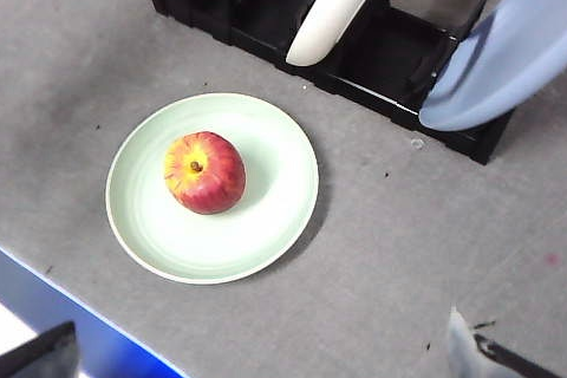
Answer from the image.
How wide should I open the fingers to get around the plate at pixel (187, 247)? In centimetres, please. Roughly is fine.

20

Any idea how wide the apple is? In centimetres, please. Roughly is fine.

7

